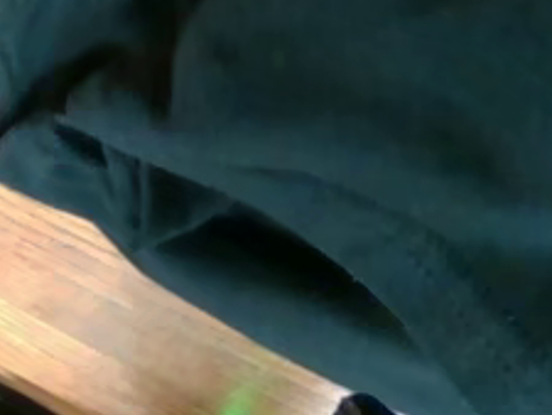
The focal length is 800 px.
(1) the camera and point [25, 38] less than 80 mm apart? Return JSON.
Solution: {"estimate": false}
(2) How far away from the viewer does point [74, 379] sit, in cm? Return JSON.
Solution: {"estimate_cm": 33.4}
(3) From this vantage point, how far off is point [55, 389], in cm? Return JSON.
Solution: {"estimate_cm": 34.9}
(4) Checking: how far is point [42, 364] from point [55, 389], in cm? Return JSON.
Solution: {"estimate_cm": 1.8}
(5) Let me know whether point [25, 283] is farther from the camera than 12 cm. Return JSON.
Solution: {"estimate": true}
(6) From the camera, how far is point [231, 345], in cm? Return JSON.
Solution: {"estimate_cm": 26.4}
